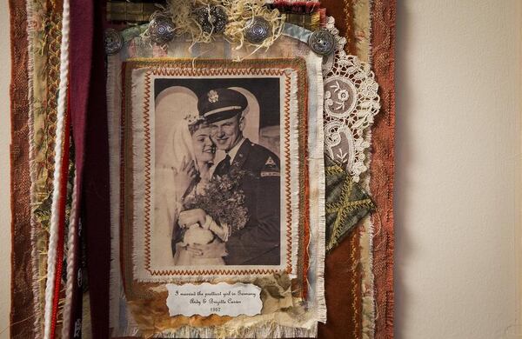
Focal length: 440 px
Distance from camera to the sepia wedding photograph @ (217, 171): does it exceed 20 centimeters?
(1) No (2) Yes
2
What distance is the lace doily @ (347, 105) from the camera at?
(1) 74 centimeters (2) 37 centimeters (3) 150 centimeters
2
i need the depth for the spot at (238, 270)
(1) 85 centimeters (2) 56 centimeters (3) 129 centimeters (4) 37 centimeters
4
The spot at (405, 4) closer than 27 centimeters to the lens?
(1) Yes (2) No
2
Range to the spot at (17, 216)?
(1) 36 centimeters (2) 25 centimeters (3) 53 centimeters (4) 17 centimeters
1
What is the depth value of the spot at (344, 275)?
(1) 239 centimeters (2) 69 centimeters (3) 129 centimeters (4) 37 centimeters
4
